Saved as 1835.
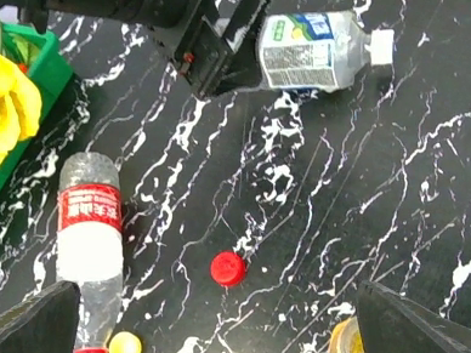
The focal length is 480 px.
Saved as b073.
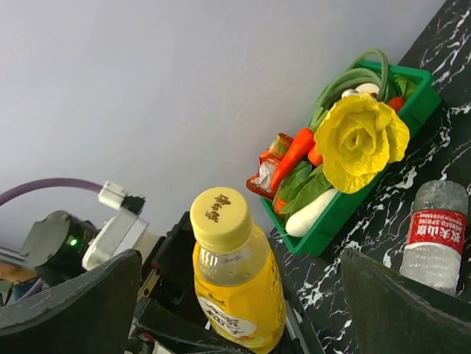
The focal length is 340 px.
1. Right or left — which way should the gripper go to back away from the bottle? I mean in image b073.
Left
